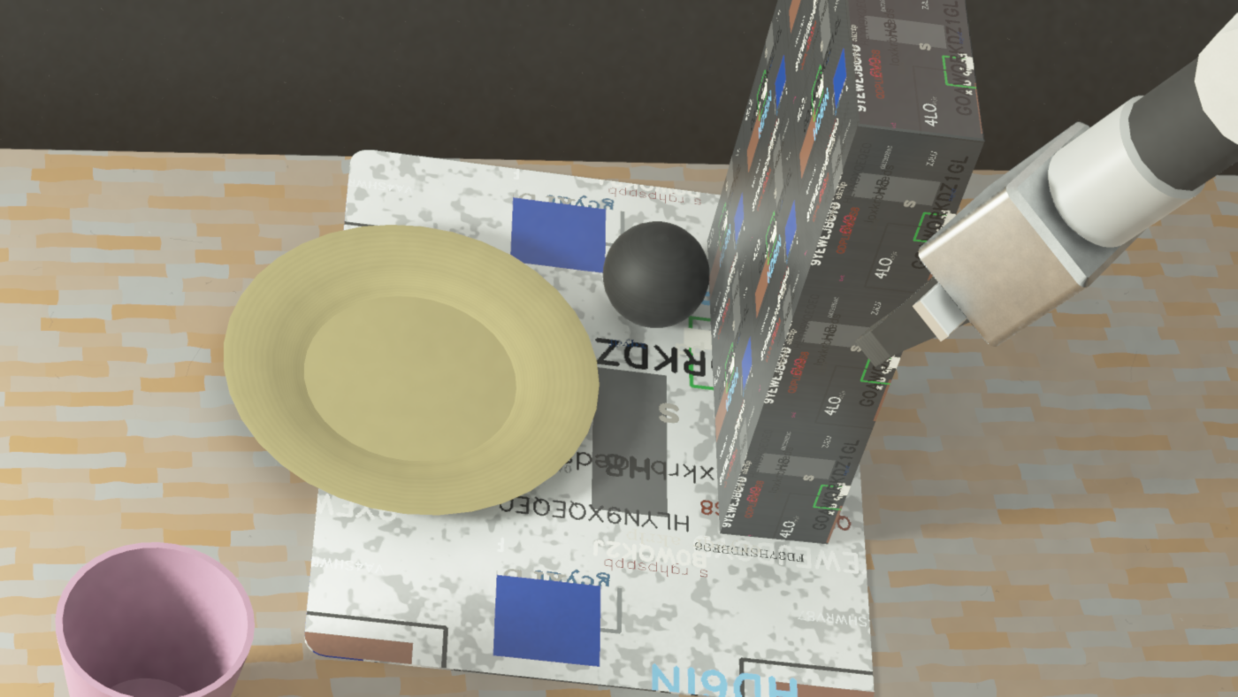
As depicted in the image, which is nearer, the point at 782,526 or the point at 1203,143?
the point at 1203,143

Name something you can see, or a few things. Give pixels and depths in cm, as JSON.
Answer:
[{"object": "plate", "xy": [410, 370], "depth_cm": 145.1}, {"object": "box", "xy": [829, 242], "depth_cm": 125.8}]

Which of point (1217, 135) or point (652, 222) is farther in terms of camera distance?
point (652, 222)

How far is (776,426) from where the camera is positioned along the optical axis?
4.452 ft

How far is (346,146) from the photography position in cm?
190.1

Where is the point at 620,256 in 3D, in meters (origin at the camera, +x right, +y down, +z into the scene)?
(0.001, -0.048, 1.472)

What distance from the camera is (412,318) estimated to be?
1.474m

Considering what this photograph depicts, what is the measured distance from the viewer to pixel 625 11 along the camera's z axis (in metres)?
1.841

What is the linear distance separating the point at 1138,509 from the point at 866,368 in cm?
23.6

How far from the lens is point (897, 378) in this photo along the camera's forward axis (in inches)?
59.62

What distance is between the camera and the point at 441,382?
4.755 ft

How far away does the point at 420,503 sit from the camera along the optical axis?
4.542 feet

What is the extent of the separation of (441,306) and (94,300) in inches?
7.08

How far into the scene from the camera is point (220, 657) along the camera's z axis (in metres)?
1.270

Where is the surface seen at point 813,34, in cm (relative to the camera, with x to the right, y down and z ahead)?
(9.1, -14.7, 132.0)

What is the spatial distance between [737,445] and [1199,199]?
39.8cm

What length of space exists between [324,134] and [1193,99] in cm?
93.1
